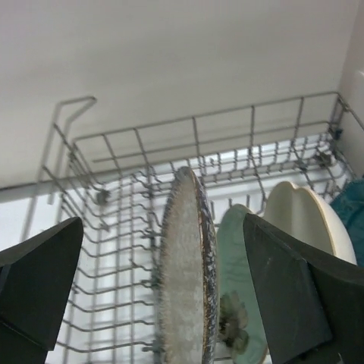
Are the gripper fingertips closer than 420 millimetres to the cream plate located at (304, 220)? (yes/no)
yes

